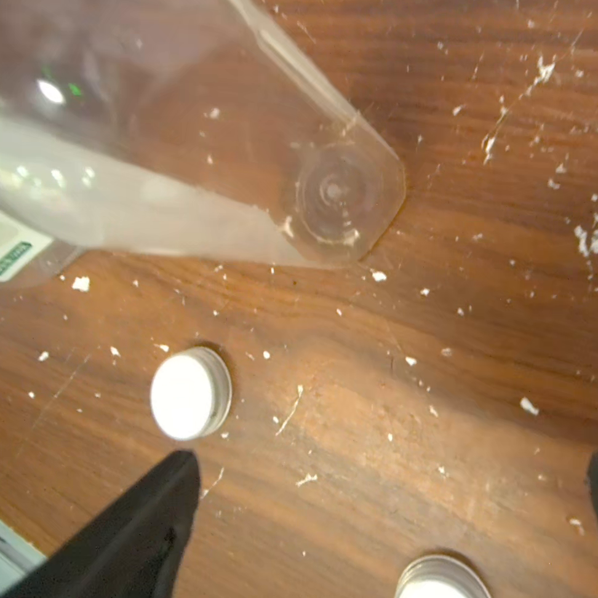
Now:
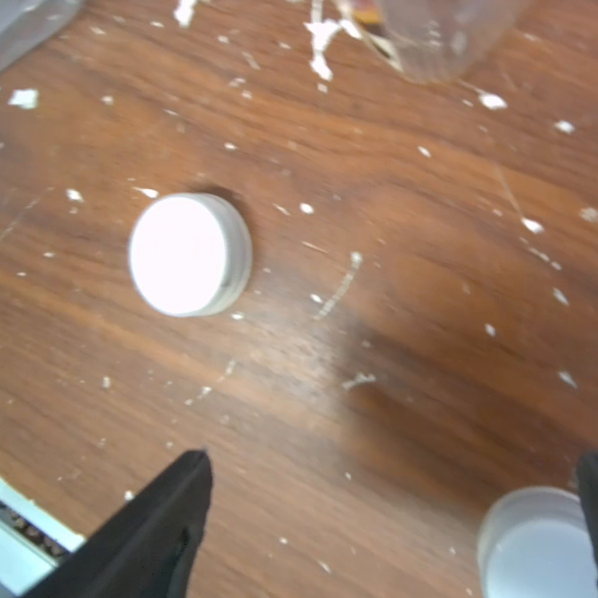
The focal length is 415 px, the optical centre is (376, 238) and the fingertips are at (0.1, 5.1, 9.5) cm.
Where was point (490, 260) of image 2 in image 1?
[386, 387]
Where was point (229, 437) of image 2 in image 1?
[221, 528]
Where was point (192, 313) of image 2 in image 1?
[193, 436]
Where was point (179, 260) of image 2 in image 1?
[182, 399]
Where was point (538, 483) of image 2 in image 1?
[430, 552]
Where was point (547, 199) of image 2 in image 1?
[418, 342]
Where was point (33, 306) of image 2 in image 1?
[87, 434]
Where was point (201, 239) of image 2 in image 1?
[196, 385]
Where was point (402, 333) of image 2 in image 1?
[333, 443]
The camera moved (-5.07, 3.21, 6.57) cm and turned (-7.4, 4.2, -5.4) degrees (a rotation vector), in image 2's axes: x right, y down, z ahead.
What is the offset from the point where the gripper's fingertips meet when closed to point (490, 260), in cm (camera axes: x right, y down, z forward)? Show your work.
Match in image 1: (386, 387)
Lens distortion: small
Without the rotation = (386, 387) rotated by (7.4, -4.2, 5.4) degrees = (345, 328)
Parallax in x = 345 - 490 = -145 px
Pixels from centre = 345 - 376 = -31 px
Depth = (focal length · move right - pixels from centre · move ahead) / parallax = (415 · (-5.07) - (-31) · 6.57) / (-145) = (-2104.05 - (-203.67)) / (-145) = -1900.38 / (-145) = 13.1 cm
Right of the camera = (x - centre x) · depth / focal length = (490 - 376) · 13.1 / 415 = 3.6 cm
Down from the camera = (y - centre y) · depth / focal length = (260 - 238) · 13.1 / 415 = 0.7 cm
Offset = (right, down, depth) - fingertips = (3.6, 0.7, 13.1) - (0.1, 5.1, 9.5) = (3.5, -4.4, 3.6) cm
Would closing now pinch that exact spot? no
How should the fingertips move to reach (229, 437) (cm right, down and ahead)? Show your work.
Match in image 1: (221, 528)
Lens distortion: small
Without the rotation = (221, 528) rotated by (7.4, -4.2, 5.4) degrees = (175, 446)
Parallax in x = 175 - 229 = -54 px
Pixels from centre = 175 - 376 = -201 px
Depth = (focal length · move right - pixels from centre · move ahead) / parallax = (415 · (-5.07) - (-201) · 6.57) / (-54) = (-2104.05 - (-1320.57)) / (-54) = -783.48 / (-54) = 14.5 cm
Right of the camera ≈ -5.1 cm
Down from the camera ≈ 6.5 cm
Offset = (right, down, depth) - fingertips = (-5.1, 6.5, 14.5) - (0.1, 5.1, 9.5) = (-5.2, 1.4, 5.0) cm
Would closing now pinch that exact spot? no
